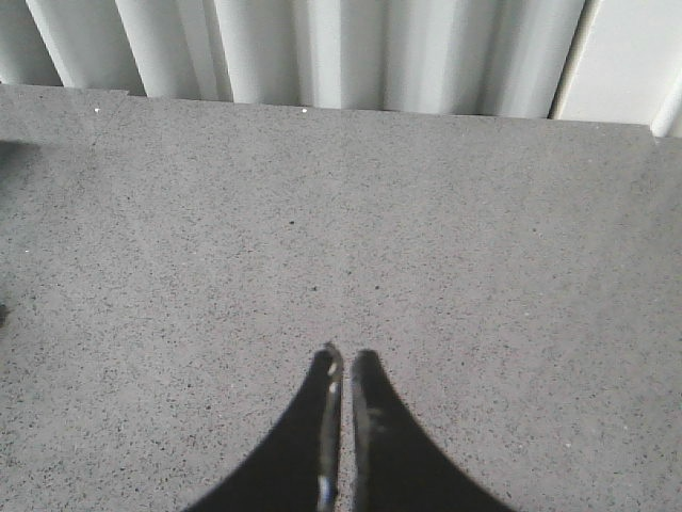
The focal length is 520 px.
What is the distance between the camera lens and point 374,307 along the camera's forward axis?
481 millimetres

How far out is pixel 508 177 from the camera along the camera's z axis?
1.945 feet

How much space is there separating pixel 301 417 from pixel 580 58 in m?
0.634

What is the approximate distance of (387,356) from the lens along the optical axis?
0.448m

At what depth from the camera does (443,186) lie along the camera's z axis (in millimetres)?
586

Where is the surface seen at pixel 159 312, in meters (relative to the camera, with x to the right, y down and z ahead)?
(-0.170, 0.062, 0.480)

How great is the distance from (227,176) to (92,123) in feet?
0.706

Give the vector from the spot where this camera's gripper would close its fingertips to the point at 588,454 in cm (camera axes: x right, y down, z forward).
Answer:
(18.0, 12.4, 27.3)

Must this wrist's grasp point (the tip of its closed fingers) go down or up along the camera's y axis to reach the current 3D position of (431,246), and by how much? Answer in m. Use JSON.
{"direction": "up", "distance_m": 0.029}

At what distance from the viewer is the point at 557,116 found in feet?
2.178

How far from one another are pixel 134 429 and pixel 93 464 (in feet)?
0.117

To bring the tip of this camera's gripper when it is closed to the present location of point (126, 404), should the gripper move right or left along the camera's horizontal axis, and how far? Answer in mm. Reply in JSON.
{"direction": "left", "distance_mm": 176}

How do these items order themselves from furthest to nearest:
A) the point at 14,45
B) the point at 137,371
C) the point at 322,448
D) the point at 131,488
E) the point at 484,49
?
the point at 14,45, the point at 484,49, the point at 137,371, the point at 131,488, the point at 322,448

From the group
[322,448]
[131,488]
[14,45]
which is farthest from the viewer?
[14,45]

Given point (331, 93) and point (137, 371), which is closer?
point (137, 371)

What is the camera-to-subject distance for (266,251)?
52.8 cm

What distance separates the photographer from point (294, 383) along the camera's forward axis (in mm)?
432

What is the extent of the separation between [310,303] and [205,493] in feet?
0.582

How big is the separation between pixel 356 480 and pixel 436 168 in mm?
550

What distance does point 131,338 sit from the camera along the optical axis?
463mm

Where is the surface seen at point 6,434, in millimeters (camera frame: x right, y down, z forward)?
(-262, 147, 407)

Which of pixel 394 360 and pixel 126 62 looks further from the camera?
pixel 126 62

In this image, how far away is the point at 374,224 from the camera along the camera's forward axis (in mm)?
550

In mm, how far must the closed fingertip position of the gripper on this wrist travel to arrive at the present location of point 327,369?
19

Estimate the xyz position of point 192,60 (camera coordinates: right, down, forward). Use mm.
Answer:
(-203, -245, 698)

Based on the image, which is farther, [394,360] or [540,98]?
[540,98]

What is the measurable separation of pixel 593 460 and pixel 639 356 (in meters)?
0.107
